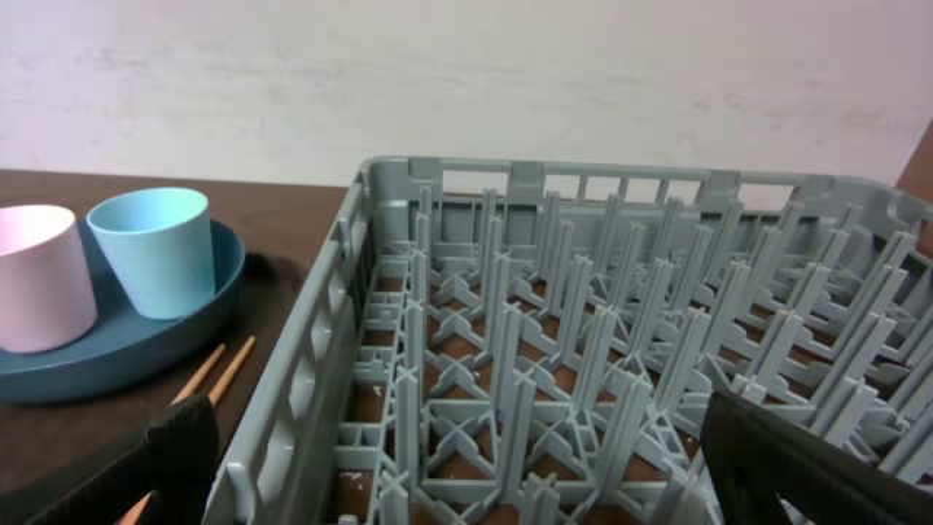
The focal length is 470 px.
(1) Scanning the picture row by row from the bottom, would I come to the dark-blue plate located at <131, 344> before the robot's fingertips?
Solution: No.
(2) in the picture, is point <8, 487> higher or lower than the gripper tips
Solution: Point <8, 487> is lower in the picture.
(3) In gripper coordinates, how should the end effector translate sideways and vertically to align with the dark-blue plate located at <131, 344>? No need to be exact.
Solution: Go 20 centimeters left and 9 centimeters down.
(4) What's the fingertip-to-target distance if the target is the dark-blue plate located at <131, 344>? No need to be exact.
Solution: It measures 27 centimeters.
